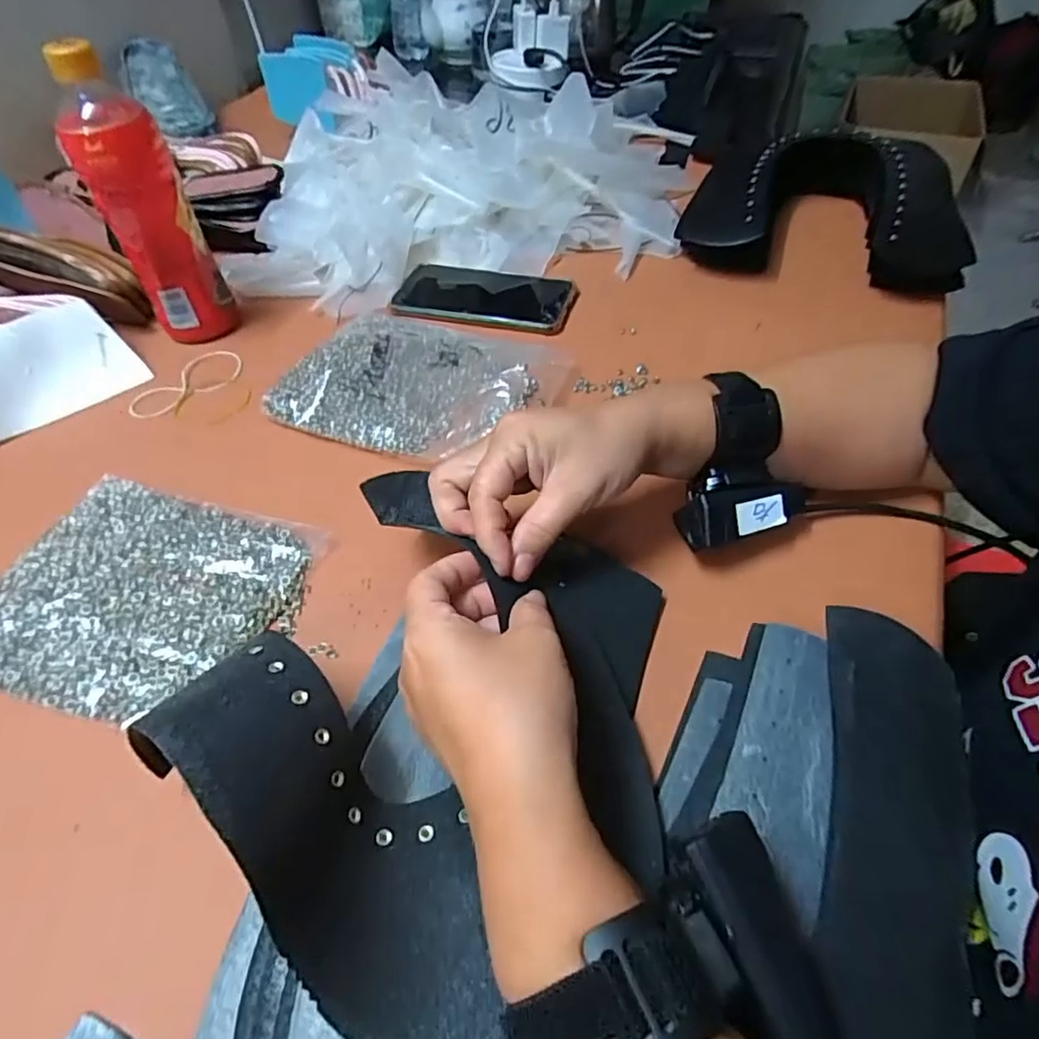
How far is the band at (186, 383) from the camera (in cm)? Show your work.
Endpoints: (127, 412), (242, 358)
Physical size ≈ 10.5 cm
Apparent size = sqrt((242 - 127)^2 + (412 - 358)^2) = 127 px
Focal length ≈ 610 px
Depth = focal length * physical size / apparent size = 610 * 10.5 / 127 = 50.4 cm
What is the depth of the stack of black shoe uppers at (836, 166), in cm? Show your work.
Endpoints: (680, 216), (976, 258)
Physical size ≈ 28.5 cm
Apparent size = sqrt((976 - 680)^2 + (258 - 216)^2) = 299 px
Depth = focal length * physical size / apparent size = 610 * 28.5 / 299 = 58.1 cm
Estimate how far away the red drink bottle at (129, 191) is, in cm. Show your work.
Endpoints: (60, 38), (210, 342)
Physical size ≈ 26.8 cm
Apparent size = sqrt((210 - 60)^2 + (342 - 38)^2) = 339 px
Depth = focal length * physical size / apparent size = 610 * 26.8 / 339 = 48.2 cm
